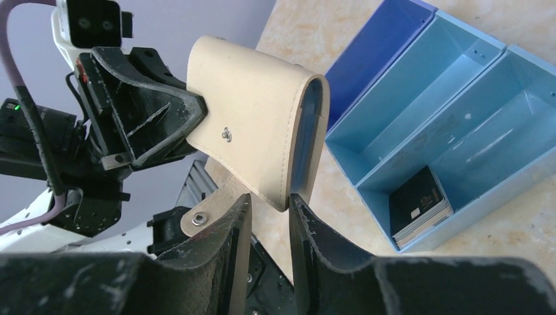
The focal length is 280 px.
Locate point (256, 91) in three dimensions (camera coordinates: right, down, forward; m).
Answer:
(-0.011, -0.034, 0.143)

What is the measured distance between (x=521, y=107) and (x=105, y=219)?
43.3 centimetres

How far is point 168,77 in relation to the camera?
228mm

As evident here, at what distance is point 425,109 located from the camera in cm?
31.8

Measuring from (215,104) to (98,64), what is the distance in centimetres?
12.2

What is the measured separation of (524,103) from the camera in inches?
9.81

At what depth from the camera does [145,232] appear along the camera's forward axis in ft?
1.421

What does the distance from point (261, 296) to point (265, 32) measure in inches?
21.46

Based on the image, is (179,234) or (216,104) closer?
(216,104)

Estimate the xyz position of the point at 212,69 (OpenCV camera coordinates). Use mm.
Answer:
(-39, -53, 166)

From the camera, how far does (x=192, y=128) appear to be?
0.616ft

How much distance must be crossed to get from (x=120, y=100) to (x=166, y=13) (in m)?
0.465

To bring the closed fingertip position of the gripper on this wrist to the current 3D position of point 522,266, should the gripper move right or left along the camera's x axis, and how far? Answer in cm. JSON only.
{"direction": "right", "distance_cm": 3.3}

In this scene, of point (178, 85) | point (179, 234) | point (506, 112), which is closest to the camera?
point (178, 85)

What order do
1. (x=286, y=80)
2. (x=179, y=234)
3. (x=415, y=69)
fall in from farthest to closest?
(x=179, y=234) → (x=415, y=69) → (x=286, y=80)

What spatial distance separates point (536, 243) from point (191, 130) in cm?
28.3

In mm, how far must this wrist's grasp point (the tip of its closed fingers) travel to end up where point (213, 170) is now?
549

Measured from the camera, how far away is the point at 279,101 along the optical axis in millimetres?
132

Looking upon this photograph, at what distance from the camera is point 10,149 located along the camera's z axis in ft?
0.788

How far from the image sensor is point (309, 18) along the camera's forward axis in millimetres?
533

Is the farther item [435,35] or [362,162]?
[362,162]

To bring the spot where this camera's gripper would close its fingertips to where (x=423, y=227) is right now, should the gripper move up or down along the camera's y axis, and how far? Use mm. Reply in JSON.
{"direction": "down", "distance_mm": 35}

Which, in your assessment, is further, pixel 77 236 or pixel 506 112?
pixel 77 236

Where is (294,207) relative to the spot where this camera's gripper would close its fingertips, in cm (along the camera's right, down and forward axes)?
(1.1, 0.0, -2.6)

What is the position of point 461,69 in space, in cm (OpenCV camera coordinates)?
(19.5, -9.6, 29.9)

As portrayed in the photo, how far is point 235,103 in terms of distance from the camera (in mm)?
156

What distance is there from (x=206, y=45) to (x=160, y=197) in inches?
26.26
